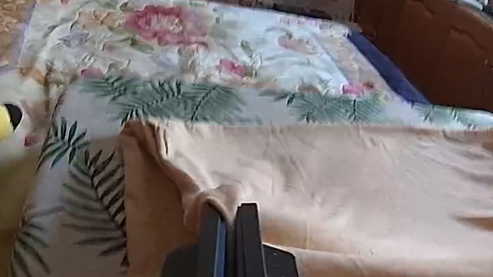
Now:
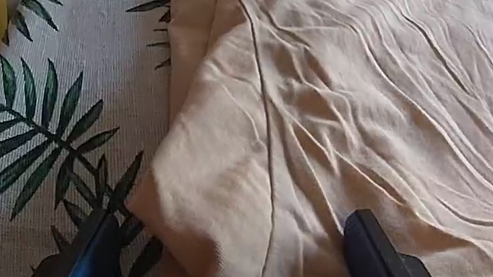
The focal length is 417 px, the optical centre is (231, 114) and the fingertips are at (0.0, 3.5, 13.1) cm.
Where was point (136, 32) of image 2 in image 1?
out of view
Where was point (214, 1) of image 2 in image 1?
[158, 250]
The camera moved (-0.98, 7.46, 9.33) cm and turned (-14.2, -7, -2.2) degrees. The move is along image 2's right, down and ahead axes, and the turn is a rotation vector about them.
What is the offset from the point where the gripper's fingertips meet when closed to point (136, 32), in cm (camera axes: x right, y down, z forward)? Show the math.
Match in image 1: out of view, so can't triangulate
Depth by eye ≈ 18.0 cm
Right of the camera = (x − centre x) × depth / focal length = (136 − 231) × 18.0 / 417 = -4.1 cm
Down from the camera = (y − centre y) × depth / focal length = (32 − 114) × 18.0 / 417 = -3.5 cm
From the fingertips = (right, down, depth) − fingertips = (-4.1, -3.5, 18.0) − (0.0, 3.5, 13.1) = (-4.1, -7.0, 4.9) cm
Would closing now pinch that exact spot? no
